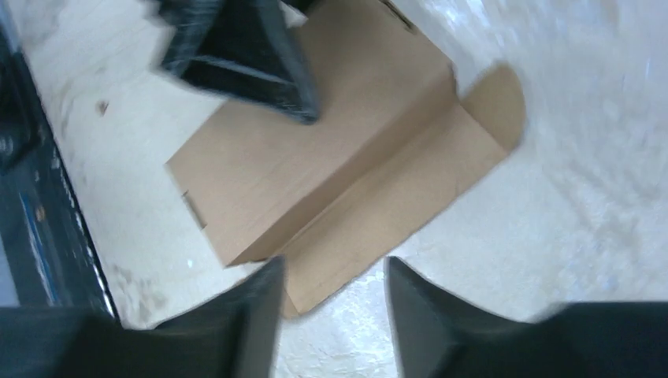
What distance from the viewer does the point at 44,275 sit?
34.4 centimetres

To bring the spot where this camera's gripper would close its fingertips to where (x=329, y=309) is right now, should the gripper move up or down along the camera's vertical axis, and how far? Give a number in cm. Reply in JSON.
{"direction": "down", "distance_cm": 5.5}

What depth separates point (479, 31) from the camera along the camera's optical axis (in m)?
0.219

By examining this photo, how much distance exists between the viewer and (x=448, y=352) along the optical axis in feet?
0.211

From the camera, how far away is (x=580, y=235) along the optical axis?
19.0cm

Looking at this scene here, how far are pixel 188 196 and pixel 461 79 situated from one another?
195 mm

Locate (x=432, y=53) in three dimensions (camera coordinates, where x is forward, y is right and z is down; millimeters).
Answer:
(176, 47, -73)

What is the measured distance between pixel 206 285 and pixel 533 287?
238 millimetres

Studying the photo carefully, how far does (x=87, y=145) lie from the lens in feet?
1.140

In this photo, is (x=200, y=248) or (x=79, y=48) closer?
(x=200, y=248)

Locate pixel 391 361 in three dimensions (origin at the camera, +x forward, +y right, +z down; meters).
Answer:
(0.222, 0.033, 0.110)

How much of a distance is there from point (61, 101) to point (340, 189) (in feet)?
1.152

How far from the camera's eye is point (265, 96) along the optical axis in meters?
0.183

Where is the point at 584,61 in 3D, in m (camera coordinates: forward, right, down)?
(0.196, 0.142, -0.077)

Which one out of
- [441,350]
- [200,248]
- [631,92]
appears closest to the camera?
[441,350]

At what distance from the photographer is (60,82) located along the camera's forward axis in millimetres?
372

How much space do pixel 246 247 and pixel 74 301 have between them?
246 mm

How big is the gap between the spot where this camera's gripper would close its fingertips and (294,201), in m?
0.062

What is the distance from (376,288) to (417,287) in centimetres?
13.3

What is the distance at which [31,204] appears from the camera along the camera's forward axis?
364mm

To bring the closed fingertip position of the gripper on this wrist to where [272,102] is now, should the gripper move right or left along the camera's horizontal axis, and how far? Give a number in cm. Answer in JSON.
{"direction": "left", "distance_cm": 3.5}

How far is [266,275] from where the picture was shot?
11.5 cm

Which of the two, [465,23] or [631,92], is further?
[465,23]

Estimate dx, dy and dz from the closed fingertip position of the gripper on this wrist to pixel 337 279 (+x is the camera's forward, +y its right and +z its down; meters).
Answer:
(0.092, 0.000, 0.034)

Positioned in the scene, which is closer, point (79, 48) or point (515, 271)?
point (515, 271)

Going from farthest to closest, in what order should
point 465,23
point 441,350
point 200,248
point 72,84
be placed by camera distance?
point 72,84, point 200,248, point 465,23, point 441,350

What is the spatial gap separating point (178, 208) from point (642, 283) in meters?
0.325
